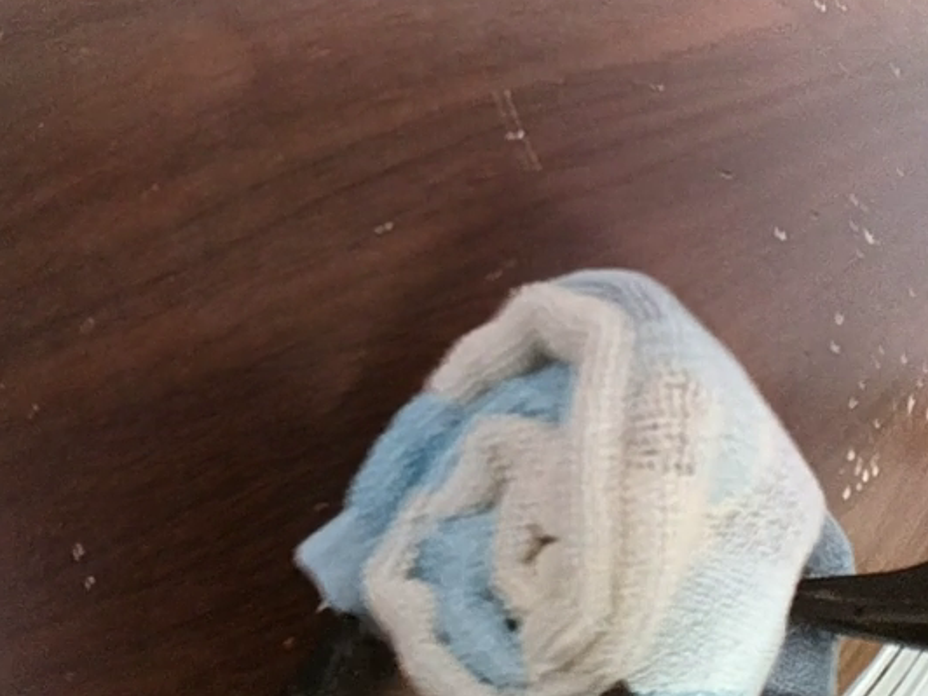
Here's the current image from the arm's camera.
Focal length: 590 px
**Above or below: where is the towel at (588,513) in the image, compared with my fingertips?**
above

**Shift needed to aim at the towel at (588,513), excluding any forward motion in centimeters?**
right by 1.6 centimeters / up by 4.0 centimeters

